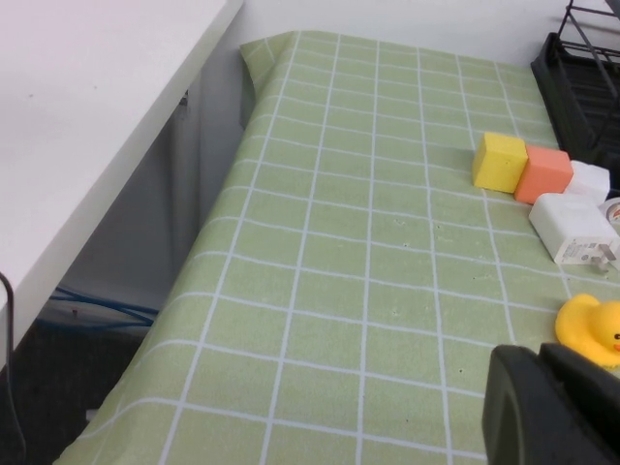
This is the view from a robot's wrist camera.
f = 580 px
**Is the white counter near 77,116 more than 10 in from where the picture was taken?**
yes

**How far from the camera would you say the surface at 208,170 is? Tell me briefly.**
The surface at 208,170 sits about 37.7 in away.

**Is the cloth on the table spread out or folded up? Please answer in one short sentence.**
The cloth is spread out over the table.

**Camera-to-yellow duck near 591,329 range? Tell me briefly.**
It's 14.6 in away.

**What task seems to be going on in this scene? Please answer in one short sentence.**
A robot or hand-held gripper appears to be positioned to handle small objects on a table.

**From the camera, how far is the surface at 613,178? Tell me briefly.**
The camera is 20.8 in from the surface at 613,178.

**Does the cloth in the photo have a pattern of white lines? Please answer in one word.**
Yes

